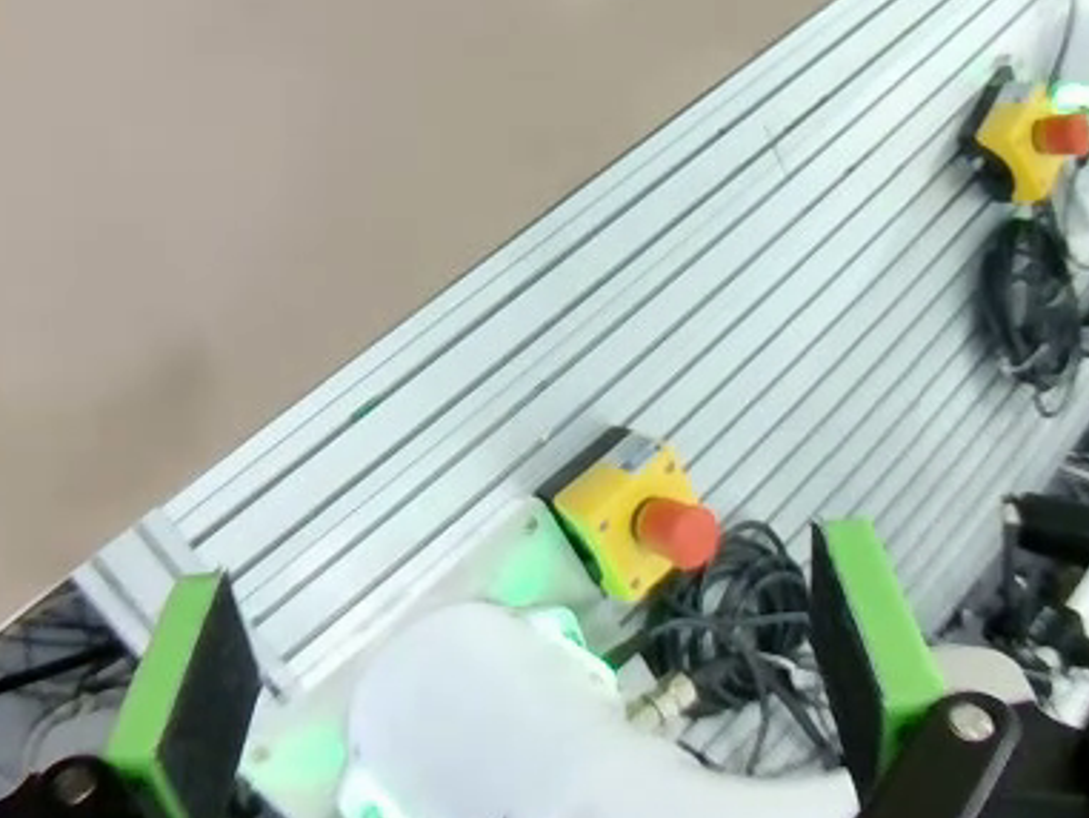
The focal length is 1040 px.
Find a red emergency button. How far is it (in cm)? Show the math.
Pixel: (675, 533)
Endpoints: (636, 527), (718, 541)
Size in pixels = √((718 - 636)² + (541 - 527)²) = 83 px
Real size ≈ 4.9 cm
Distance from the camera = focal length × real size / size in pixels = 1040 × 4.9 / 83 = 61.4 cm
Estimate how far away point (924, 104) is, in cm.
81.2
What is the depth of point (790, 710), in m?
0.73
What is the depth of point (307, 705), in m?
0.56
